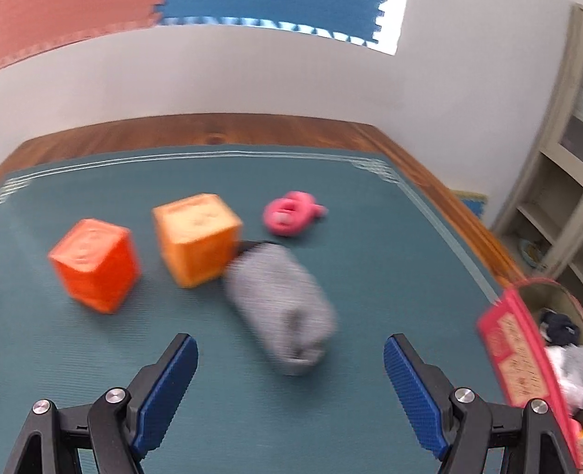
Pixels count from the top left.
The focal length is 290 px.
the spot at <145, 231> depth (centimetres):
29.0
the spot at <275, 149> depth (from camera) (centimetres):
50.1
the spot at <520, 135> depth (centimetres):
92.1
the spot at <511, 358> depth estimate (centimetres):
19.7
